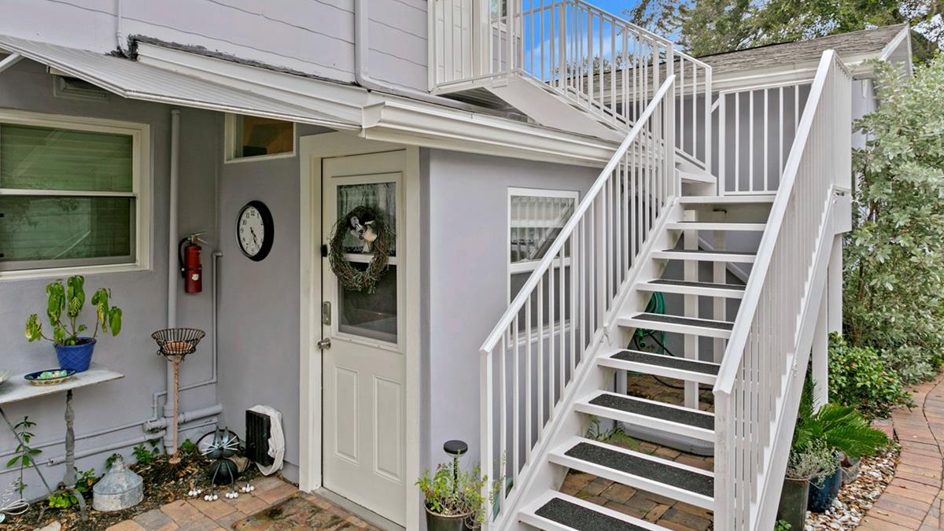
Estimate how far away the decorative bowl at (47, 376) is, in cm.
356.6
